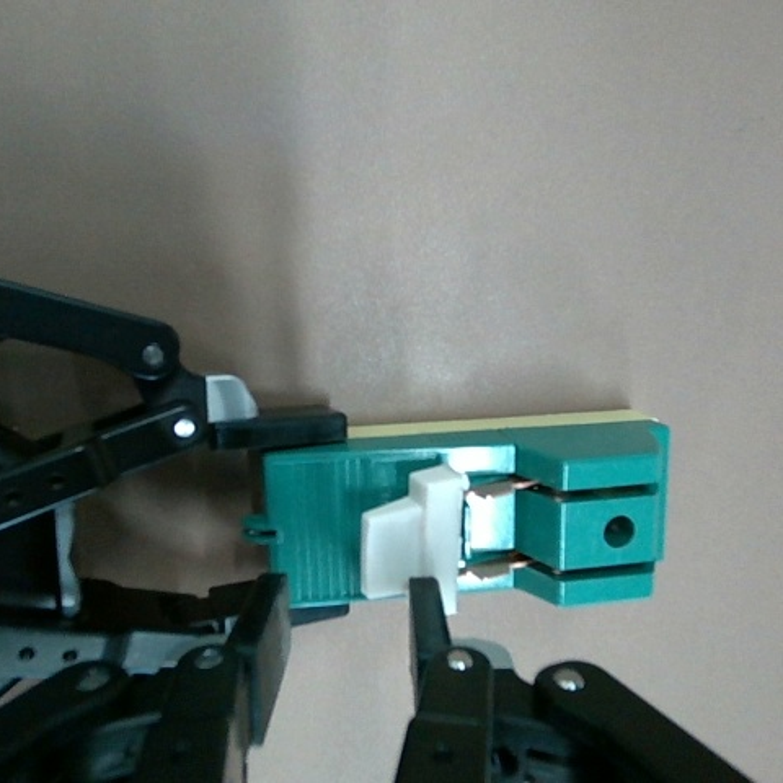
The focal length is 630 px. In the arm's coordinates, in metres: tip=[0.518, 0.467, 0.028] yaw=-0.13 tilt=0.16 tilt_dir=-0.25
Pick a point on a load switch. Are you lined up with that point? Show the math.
Load switch: pixel (325, 514)
Where the gripper would land: (340, 606)
Gap right in the image ≈ -0.004 m
Gap up in the image ≈ 0.027 m
Image right, in the arm's axes = (cos(yaw), sin(yaw)) = (cos(-0.13), sin(-0.13)) = (0.992, -0.130)
Image up, in the arm's axes = (-sin(yaw), cos(yaw)) = (0.130, 0.992)
Move = gap right * image right + gap up * image up = -0.004 * (0.992, -0.130) + 0.027 * (0.130, 0.992) = (0.000, 0.027) m
New position = tip + move = (0.518, 0.467) + (0.000, 0.027) = (0.518, 0.494) m
Length of the move = sqrt(0.000^2 + 0.027^2) = 0.027 m
Lined up (within 0.02 m)? 0.027 >= 0.02, so no
